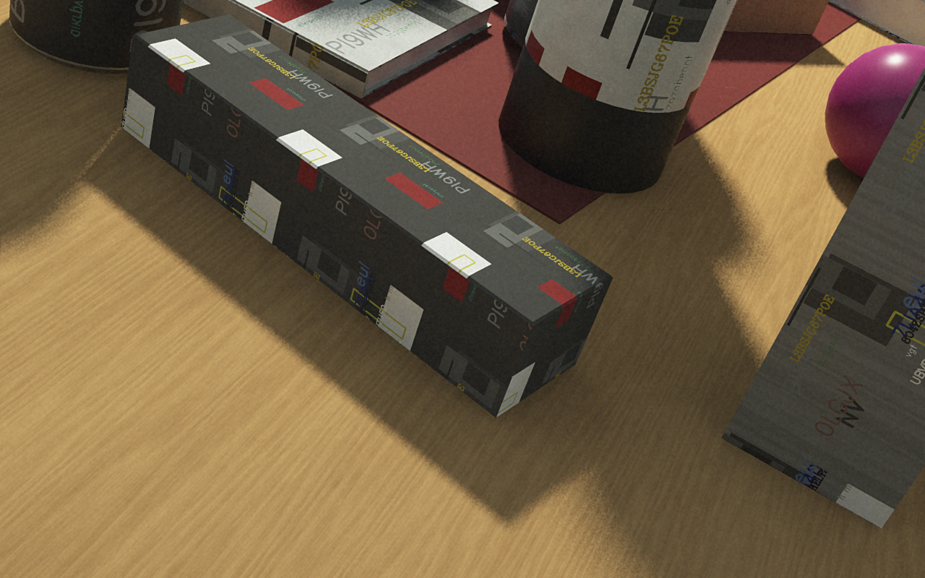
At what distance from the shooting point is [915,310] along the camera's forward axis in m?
0.363

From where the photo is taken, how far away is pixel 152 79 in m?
0.442

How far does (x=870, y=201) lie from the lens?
1.167ft

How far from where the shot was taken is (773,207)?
0.555 m

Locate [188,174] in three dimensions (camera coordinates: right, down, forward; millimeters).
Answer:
(-98, -41, 447)

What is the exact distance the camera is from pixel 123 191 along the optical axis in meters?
0.433

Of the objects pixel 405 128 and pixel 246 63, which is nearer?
pixel 246 63

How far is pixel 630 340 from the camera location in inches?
17.51

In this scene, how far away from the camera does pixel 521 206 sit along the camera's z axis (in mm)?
497

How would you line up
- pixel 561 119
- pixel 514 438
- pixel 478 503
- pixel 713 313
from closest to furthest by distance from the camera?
pixel 478 503 → pixel 514 438 → pixel 713 313 → pixel 561 119

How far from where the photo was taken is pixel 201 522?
32.7 centimetres

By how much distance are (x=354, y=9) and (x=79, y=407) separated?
0.277 metres

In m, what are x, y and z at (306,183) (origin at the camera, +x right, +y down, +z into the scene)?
(-0.051, -0.035, 0.410)

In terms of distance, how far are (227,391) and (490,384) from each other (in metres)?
0.081

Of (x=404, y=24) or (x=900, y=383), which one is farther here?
(x=404, y=24)

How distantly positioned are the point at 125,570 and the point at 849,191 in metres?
0.405

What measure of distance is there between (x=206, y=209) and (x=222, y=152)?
0.021 m
